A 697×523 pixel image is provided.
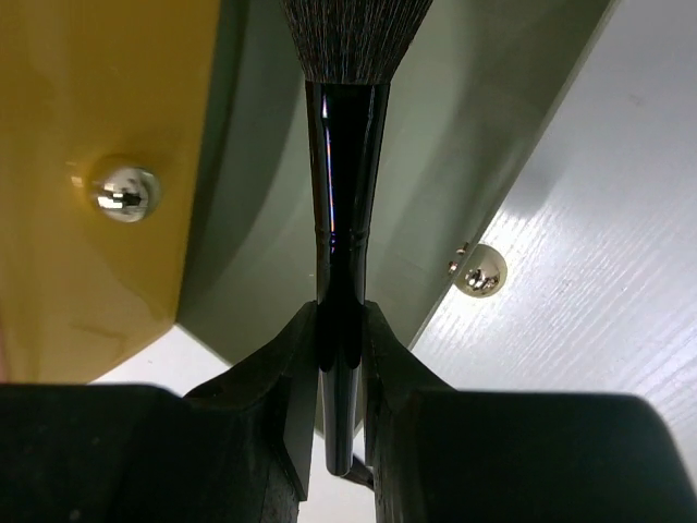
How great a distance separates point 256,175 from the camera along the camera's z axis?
257 mm

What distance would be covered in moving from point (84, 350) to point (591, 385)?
25.4 centimetres

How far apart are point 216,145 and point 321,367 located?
179 mm

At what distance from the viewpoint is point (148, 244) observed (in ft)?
0.584

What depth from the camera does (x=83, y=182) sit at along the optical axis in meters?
0.134

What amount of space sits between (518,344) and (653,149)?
0.122 metres

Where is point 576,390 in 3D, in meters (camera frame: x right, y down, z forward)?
(0.123, 0.075, 0.239)

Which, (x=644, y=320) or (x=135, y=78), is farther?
(x=644, y=320)

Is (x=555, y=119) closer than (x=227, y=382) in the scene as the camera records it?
No

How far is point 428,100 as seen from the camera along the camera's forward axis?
0.220 metres

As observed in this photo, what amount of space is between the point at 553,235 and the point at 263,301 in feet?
0.533

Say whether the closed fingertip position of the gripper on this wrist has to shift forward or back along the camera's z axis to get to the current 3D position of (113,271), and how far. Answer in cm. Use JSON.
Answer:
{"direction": "forward", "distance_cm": 1.9}

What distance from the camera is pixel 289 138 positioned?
0.245 metres

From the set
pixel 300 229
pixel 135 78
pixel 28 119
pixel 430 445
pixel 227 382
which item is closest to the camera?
pixel 430 445

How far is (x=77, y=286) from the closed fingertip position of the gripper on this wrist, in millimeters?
98

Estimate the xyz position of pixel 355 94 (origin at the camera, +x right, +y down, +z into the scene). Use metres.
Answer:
(-0.001, -0.035, 0.090)

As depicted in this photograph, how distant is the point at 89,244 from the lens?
5.92 inches

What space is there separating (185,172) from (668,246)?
0.215m

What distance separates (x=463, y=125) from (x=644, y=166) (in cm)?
8.3

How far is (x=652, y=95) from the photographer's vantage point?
0.176 meters

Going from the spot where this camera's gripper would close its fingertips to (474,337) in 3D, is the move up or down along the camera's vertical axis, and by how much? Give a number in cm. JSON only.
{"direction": "down", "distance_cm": 2.9}

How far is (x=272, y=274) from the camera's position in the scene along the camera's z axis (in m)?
0.257

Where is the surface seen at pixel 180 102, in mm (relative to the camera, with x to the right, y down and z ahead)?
(-64, -56, 153)

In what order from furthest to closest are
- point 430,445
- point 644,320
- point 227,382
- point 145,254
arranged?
point 644,320 > point 145,254 > point 227,382 > point 430,445

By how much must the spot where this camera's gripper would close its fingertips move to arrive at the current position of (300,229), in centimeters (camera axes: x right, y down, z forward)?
(-2.9, -3.6, 10.6)

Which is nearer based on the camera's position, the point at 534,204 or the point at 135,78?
the point at 135,78

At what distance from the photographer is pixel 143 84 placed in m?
0.136
